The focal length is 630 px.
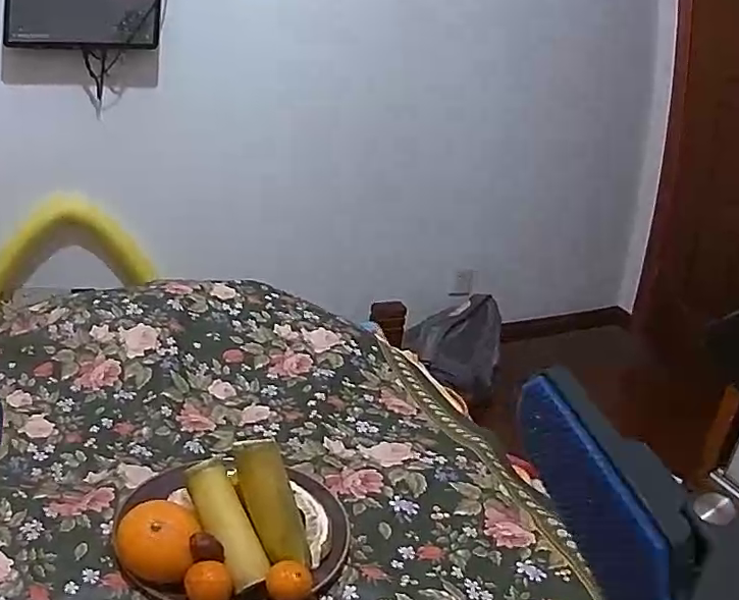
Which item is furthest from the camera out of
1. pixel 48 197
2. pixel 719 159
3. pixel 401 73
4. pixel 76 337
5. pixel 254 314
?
pixel 719 159

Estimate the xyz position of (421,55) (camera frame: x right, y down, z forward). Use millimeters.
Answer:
(170, -717, 1768)

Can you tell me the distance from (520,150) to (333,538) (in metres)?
1.780

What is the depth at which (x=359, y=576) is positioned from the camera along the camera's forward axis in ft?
1.560

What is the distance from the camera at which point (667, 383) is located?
7.161 feet

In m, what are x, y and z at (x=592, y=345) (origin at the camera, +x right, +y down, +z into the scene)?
(0.894, 0.204, 2.405)

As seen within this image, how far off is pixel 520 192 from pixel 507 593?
1.786 meters

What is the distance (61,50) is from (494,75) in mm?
1310

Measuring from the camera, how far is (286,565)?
16.89 inches

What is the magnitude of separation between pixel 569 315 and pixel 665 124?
2.767ft

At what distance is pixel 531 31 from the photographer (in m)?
1.896

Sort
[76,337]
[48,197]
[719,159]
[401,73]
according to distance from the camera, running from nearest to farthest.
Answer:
1. [76,337]
2. [48,197]
3. [401,73]
4. [719,159]

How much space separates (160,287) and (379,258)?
3.670 ft

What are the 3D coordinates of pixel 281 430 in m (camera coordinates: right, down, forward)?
(-0.095, 0.149, 0.697)

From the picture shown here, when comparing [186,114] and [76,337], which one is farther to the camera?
[186,114]

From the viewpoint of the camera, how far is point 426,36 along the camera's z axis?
175.0cm

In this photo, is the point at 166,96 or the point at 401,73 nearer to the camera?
the point at 166,96

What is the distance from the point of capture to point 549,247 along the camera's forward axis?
7.473 ft

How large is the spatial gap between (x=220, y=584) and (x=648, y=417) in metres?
1.892

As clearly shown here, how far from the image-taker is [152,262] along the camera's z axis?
1.672m

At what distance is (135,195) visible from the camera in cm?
157.8

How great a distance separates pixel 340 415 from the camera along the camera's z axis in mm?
739
